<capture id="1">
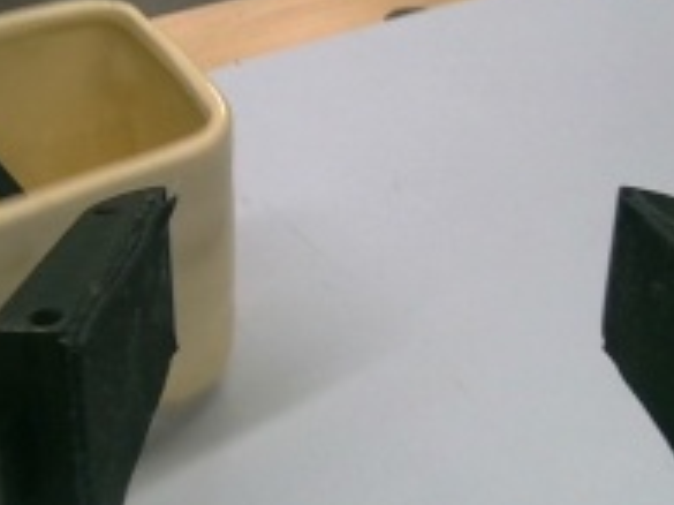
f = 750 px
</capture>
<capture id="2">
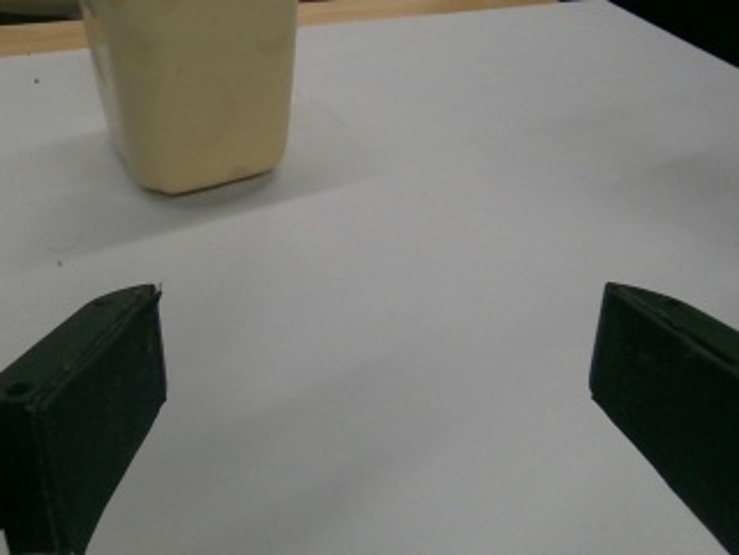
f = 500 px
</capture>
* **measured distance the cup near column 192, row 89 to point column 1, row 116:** 14.7 cm
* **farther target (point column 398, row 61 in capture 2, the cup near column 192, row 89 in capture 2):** point column 398, row 61 in capture 2
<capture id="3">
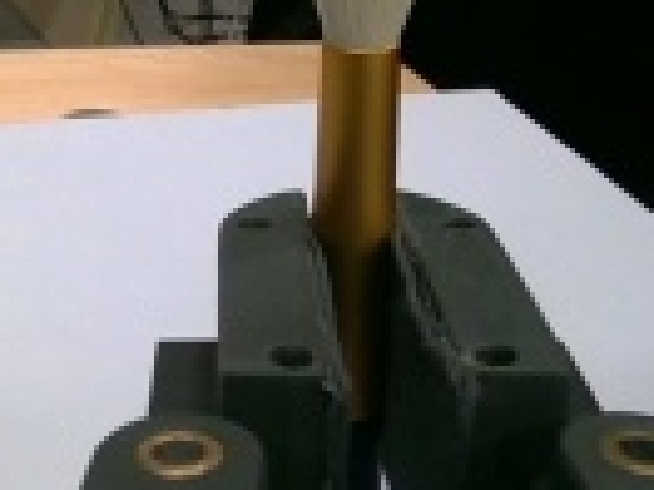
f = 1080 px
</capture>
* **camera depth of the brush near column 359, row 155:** 9.8 cm
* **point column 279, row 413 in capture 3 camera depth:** 7.8 cm
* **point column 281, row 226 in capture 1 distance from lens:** 31.7 cm
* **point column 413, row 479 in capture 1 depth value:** 24.4 cm
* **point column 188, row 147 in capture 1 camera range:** 17.7 cm
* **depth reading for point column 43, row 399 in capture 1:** 6.9 cm
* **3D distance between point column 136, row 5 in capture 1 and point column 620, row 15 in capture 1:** 129.4 cm
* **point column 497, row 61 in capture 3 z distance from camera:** 159.7 cm
